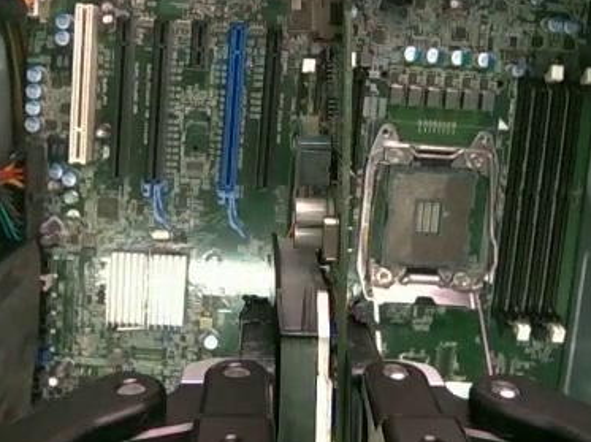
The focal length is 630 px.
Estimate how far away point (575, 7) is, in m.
0.35
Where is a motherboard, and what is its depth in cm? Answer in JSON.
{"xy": [192, 91], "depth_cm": 34.8}
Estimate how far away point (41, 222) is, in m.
0.35
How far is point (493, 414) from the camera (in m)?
0.10
